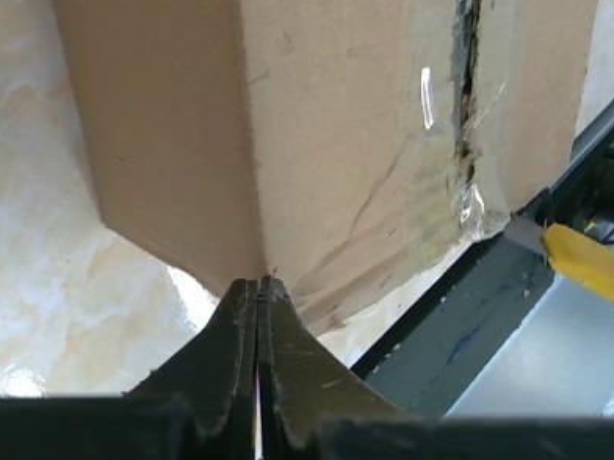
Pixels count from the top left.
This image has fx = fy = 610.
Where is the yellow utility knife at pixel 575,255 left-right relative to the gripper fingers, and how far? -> Looks like 10.9 cm to the right.
